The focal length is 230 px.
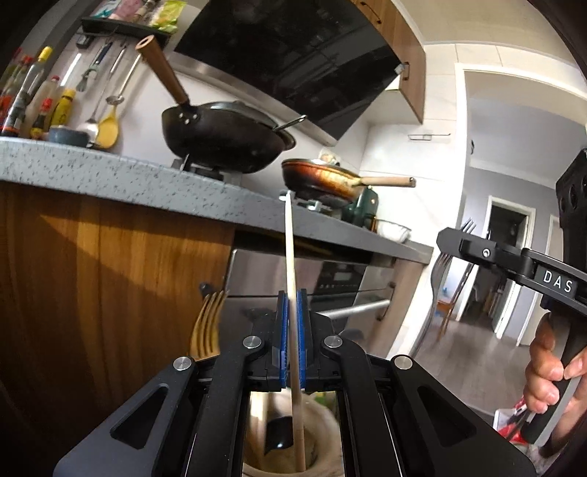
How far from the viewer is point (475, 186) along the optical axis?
8.891 ft

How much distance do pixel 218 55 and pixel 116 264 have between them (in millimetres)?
770

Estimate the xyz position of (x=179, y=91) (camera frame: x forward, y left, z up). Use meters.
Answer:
(0.308, 0.208, 0.276)

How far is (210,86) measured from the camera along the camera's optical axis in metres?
0.679

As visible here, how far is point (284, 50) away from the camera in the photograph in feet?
2.041

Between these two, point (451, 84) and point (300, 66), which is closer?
point (300, 66)

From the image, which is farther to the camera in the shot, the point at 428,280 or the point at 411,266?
the point at 428,280

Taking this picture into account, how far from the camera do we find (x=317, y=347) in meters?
0.078

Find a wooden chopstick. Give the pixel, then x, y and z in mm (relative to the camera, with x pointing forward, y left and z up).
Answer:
[292,264], at (148, 1, -15)

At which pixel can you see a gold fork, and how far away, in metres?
(206, 330), 0.288 metres

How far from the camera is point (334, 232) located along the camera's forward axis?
0.409 metres

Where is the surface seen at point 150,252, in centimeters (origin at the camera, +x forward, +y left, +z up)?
(23.8, 17.5, -1.2)

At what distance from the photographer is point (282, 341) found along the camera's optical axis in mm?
80

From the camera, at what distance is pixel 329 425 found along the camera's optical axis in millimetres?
119

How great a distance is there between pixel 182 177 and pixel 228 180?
0.348 metres

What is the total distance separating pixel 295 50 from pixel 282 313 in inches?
36.79

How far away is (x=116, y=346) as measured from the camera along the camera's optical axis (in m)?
0.220

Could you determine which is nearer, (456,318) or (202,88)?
(202,88)

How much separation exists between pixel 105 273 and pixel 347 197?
707 mm
